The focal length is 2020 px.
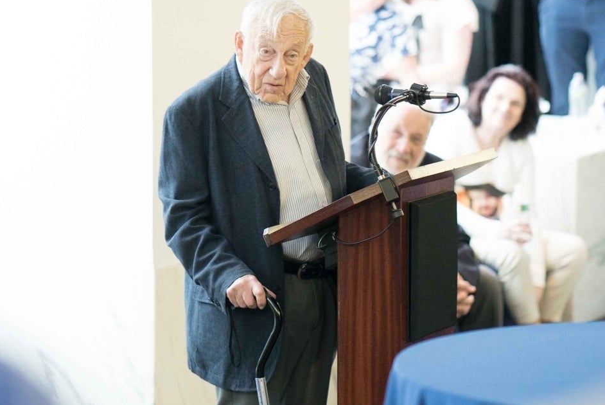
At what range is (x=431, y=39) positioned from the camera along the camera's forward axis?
9705mm

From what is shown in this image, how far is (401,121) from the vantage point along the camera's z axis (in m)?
8.81

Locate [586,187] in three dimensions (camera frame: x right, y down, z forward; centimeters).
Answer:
(134, -7, 949)

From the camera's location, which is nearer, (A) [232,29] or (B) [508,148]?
(A) [232,29]

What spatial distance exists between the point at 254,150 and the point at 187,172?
6.8 inches

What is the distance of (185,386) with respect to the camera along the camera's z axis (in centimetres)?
668

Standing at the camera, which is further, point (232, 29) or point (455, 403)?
point (232, 29)

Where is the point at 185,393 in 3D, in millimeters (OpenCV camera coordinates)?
(-388, 633, 6690)

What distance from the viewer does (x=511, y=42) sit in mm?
9601

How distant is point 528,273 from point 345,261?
16.8 ft

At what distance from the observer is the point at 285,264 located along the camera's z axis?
487 cm

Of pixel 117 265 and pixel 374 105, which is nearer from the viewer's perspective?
pixel 117 265

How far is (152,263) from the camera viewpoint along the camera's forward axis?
21.0 feet

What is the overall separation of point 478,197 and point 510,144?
306 mm

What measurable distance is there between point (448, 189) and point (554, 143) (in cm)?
490

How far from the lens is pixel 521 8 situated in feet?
31.4

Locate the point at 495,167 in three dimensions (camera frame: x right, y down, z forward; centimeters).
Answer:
(91, -16, 947)

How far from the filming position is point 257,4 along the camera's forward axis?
4718mm

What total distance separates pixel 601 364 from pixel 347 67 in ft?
12.0

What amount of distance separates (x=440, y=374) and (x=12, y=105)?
3.52 m

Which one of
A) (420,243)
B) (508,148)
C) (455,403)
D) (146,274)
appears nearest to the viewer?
(455,403)

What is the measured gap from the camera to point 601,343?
14.2 feet

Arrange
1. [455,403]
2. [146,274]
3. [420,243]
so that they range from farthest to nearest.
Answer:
1. [146,274]
2. [420,243]
3. [455,403]
